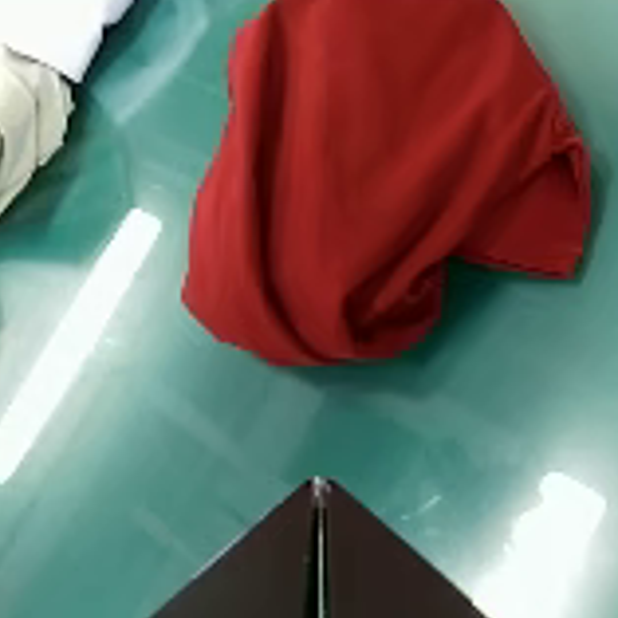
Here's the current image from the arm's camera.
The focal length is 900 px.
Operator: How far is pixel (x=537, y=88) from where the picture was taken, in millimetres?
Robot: around 444mm
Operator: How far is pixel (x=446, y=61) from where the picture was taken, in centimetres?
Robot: around 43.5cm
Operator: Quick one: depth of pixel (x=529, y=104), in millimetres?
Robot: around 437mm
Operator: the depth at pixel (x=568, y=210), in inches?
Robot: around 18.0in
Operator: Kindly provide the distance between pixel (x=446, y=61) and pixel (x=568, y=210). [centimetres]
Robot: around 9.6cm
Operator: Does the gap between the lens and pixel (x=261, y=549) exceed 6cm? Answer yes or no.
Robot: yes
